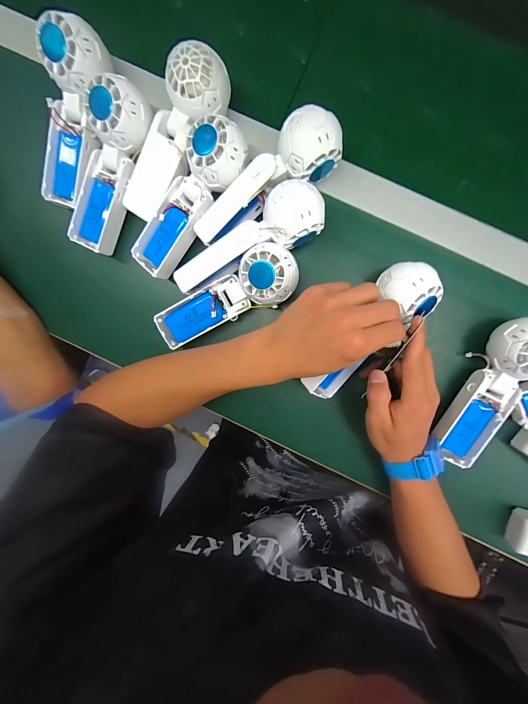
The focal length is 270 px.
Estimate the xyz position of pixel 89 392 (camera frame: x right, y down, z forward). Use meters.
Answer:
(-0.206, 0.050, 0.331)

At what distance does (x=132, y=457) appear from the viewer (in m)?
0.298

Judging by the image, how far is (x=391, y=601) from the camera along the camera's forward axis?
9.20 inches

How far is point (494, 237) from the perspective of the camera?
291mm

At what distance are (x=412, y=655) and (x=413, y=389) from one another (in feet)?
0.681

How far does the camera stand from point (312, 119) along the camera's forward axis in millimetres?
247

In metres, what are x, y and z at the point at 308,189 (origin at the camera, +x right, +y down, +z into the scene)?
(0.045, -0.159, 0.267)

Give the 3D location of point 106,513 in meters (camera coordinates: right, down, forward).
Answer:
(-0.140, 0.145, 0.248)

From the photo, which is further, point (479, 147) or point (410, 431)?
point (479, 147)

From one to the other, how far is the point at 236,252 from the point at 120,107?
0.580 ft

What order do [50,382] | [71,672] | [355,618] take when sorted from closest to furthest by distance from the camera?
[71,672] → [355,618] → [50,382]

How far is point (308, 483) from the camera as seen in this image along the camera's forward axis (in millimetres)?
376

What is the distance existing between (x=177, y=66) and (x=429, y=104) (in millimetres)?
265

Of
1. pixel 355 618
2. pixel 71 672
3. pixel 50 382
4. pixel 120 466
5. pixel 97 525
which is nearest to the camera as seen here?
pixel 71 672

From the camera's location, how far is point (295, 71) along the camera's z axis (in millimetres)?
315

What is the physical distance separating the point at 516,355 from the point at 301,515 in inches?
10.53

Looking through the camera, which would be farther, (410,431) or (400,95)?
(400,95)

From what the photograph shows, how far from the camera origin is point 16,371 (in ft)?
1.070

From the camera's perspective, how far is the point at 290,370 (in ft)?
0.849

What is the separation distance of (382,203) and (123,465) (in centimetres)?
40.6

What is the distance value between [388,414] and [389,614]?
16.4 cm

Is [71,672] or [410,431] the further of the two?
[410,431]

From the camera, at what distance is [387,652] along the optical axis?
202mm
